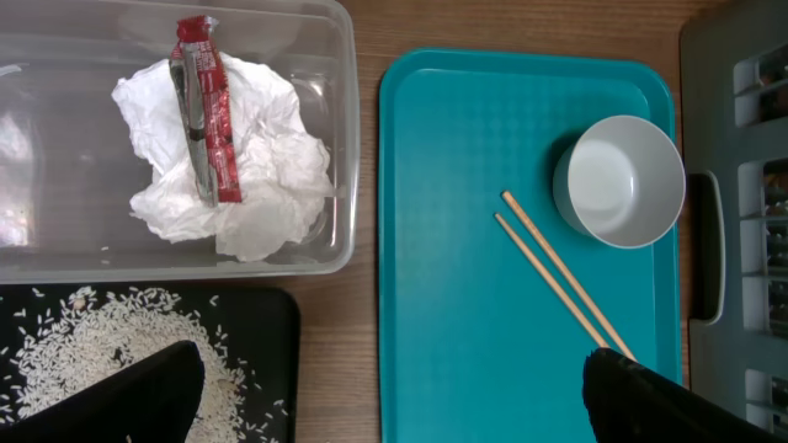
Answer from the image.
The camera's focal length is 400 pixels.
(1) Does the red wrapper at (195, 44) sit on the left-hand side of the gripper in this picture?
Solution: yes
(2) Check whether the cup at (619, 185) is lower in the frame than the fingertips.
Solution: no
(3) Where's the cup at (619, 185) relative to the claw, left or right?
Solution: right
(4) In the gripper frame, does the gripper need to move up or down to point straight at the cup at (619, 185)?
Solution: down
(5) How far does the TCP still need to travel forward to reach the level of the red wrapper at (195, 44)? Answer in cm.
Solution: 20.1 cm
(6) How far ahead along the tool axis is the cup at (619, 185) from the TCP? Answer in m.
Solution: 0.312 m
